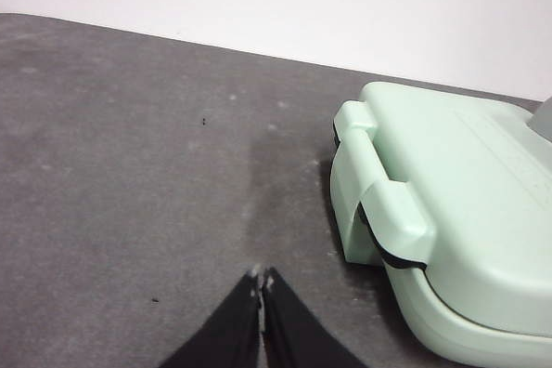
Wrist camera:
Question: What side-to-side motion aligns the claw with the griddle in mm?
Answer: right by 95

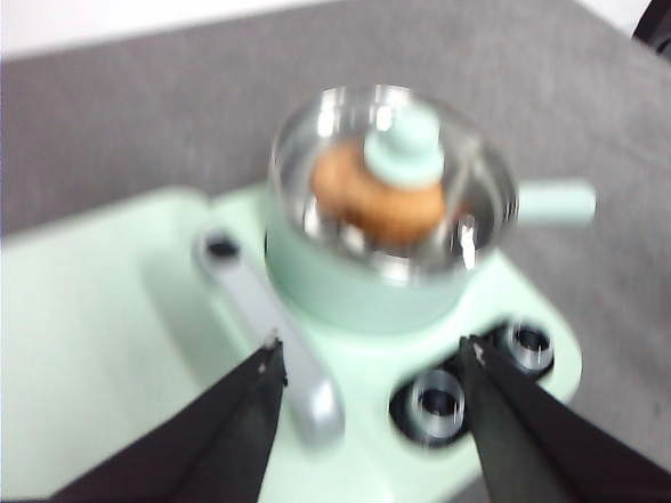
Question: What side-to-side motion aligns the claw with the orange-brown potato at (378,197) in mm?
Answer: right by 2

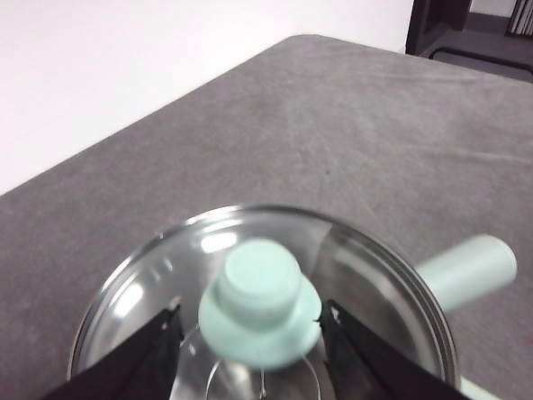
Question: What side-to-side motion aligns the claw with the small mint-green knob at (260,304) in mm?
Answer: right by 2

